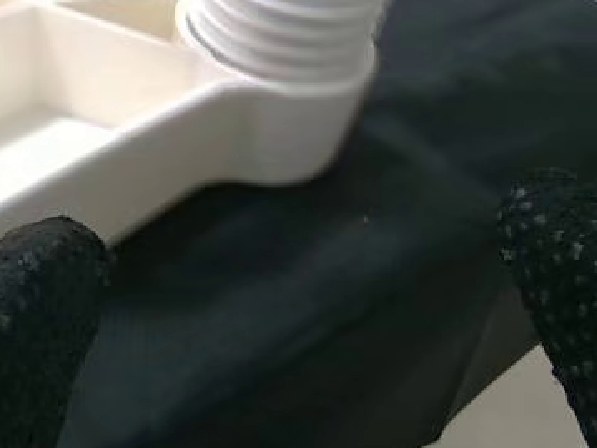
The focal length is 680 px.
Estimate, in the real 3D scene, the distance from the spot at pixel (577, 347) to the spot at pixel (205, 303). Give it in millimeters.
96
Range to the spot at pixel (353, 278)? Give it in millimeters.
179
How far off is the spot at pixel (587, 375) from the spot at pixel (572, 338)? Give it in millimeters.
5
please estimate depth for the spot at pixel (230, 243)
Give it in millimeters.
173
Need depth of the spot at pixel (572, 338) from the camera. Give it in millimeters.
83
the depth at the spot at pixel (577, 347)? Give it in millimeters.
82
